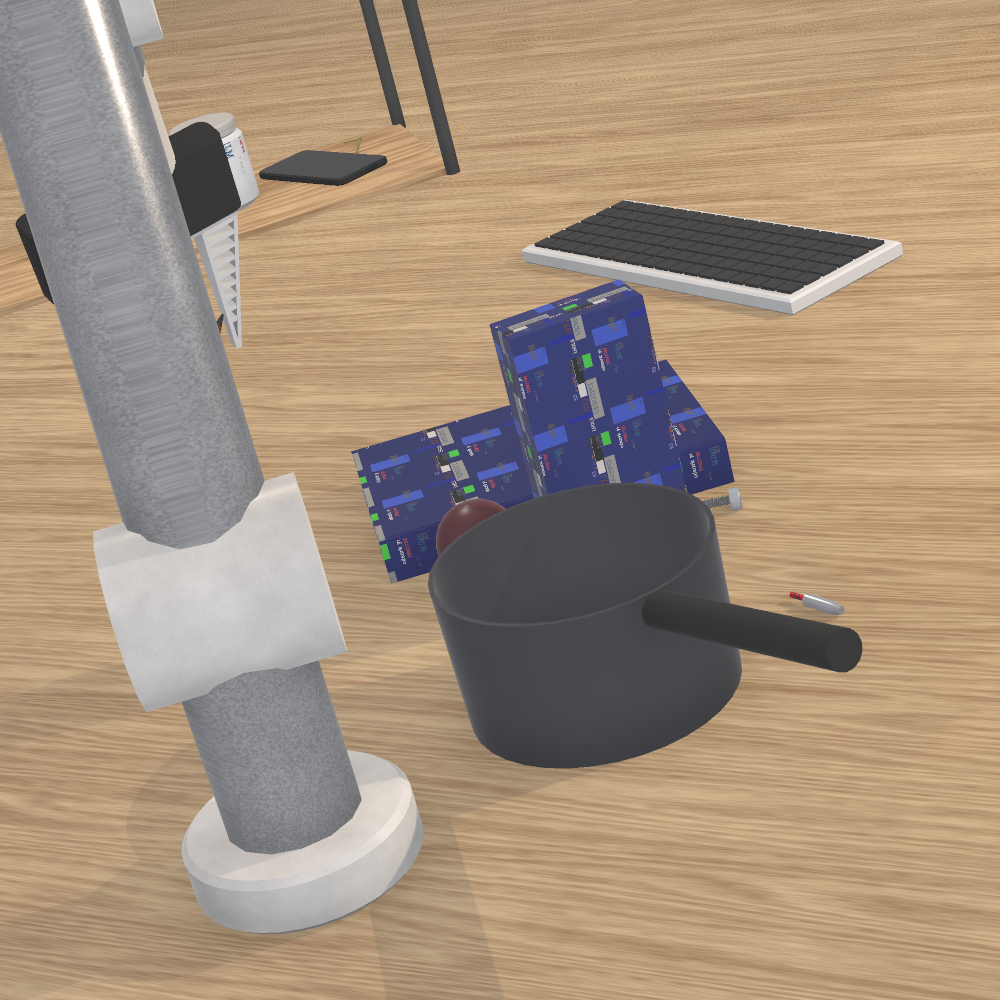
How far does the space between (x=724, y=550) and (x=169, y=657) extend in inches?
18.17

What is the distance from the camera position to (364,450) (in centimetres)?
165.6

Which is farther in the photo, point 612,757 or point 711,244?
point 711,244

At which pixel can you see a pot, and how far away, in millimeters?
(617, 653), 1218 millimeters

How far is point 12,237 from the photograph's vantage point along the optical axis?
2583 millimetres

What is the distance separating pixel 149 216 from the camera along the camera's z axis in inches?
43.20

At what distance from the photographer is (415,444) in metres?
1.643

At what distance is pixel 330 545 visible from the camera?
1601mm

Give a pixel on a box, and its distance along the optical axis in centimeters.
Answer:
(588,392), 137.9 centimeters

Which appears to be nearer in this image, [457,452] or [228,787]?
[228,787]

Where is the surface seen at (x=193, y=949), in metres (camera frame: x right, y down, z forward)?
(-0.163, 0.239, 1.180)

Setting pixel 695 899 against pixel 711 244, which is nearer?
pixel 695 899

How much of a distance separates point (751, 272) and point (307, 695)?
812mm

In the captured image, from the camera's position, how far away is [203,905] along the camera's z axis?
1196 millimetres

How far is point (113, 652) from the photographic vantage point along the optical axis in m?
1.528

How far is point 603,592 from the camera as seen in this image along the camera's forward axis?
1.384 m

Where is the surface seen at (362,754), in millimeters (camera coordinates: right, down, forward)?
(-78, 143, 1252)

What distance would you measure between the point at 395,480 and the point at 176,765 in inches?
12.37

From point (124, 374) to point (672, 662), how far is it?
0.347 m
